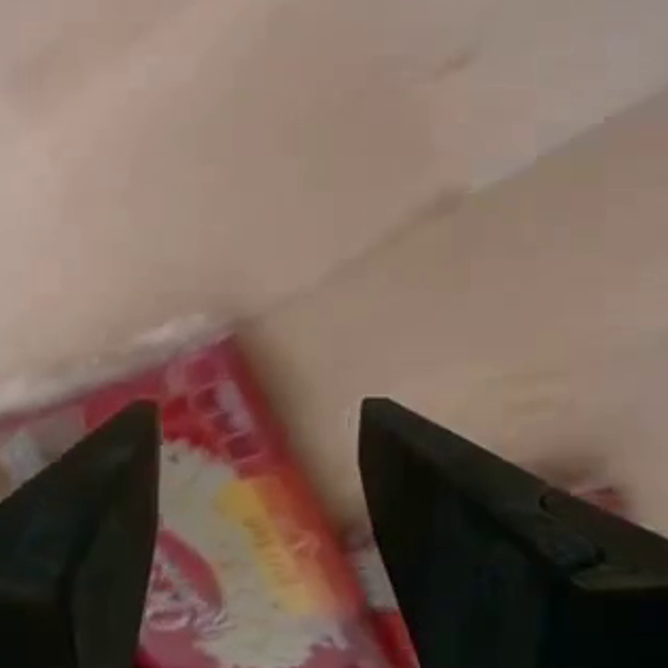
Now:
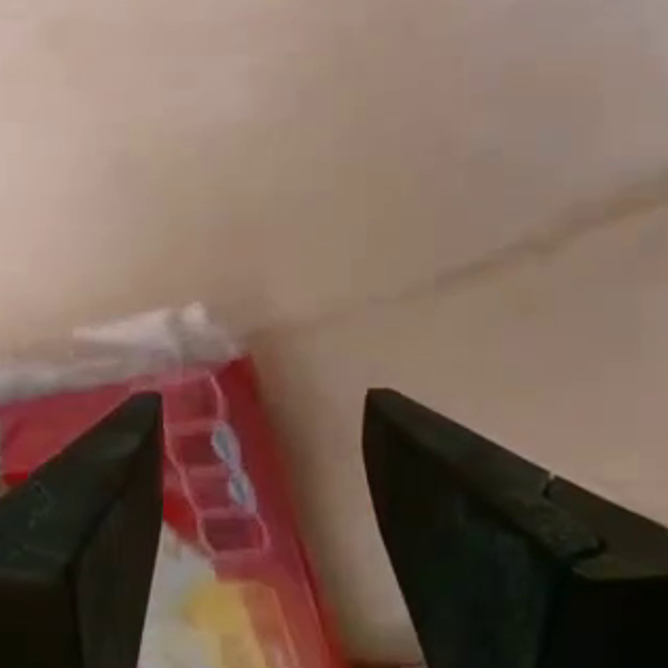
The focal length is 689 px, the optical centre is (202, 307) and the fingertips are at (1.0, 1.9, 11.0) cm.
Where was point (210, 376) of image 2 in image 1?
[212, 353]
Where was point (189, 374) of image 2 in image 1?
[199, 355]
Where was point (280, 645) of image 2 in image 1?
[285, 518]
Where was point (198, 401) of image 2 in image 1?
[208, 368]
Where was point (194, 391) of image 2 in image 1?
[205, 362]
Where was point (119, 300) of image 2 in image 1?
[147, 314]
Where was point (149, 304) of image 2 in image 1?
[166, 314]
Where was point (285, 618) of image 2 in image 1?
[286, 498]
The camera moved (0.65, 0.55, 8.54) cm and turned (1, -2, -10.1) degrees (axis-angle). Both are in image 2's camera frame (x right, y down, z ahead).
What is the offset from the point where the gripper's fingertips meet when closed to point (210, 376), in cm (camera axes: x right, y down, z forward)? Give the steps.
In image 1: (212, 353)
Lens distortion: small
Without the rotation = (212, 353) rotated by (-1, 2, 10.1) degrees = (227, 368)
Parallax in x = 227 - 210 = 17 px
Pixels from centre = 227 - 202 = 25 px
Depth = (focal length × move right - pixels from centre × move ahead) / parallax = (689 × 0.65 - 25 × 8.54) / 17 = (447.85 - 213.5) / 17 = 234.35 / 17 = 13.8 cm
Right of the camera = (x - centre x) × depth / focal length = (210 - 202) × 13.8 / 689 = 0.2 cm
Down from the camera = (y - centre y) × depth / focal length = (376 - 307) × 13.8 / 689 = 1.4 cm
From the fingertips = (right, down, depth) - fingertips = (0.2, 1.4, 13.8) - (1.0, 1.9, 11.0) = (-0.8, -0.5, 2.8) cm
Would the fingertips close on that exact spot? no
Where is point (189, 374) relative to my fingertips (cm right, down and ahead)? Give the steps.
In image 1: (199, 355)
Lens distortion: small
Without the rotation = (199, 355) rotated by (-1, 2, 10.1) degrees = (213, 368)
Parallax in x = 213 - 189 = 24 px
Pixels from centre = 213 - 202 = 11 px
Depth = (focal length × move right - pixels from centre × move ahead) / parallax = (689 × 0.65 - 11 × 8.54) / 24 = (447.85 - 93.94) / 24 = 353.91 / 24 = 14.7 cm
Right of the camera = (x - centre x) × depth / focal length = (189 - 202) × 14.7 / 689 = -0.3 cm
Down from the camera = (y - centre y) × depth / focal length = (374 - 307) × 14.7 / 689 = 1.4 cm
From the fingertips = (right, down, depth) - fingertips = (-0.3, 1.4, 14.7) - (1.0, 1.9, 11.0) = (-1.3, -0.5, 3.7) cm
Would the fingertips close on that exact spot? no
